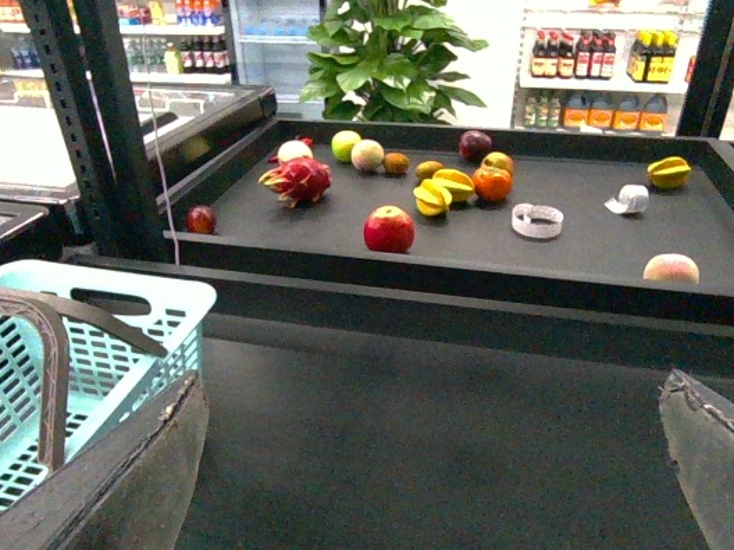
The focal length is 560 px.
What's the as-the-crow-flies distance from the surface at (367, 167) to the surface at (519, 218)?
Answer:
0.432 metres
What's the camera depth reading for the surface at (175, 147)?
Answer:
1.167 metres
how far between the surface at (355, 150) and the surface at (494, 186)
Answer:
0.372 metres
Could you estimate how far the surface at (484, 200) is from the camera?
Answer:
1.207 metres
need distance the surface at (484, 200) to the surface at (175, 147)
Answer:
0.671 metres
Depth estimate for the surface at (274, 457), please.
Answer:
0.629 metres
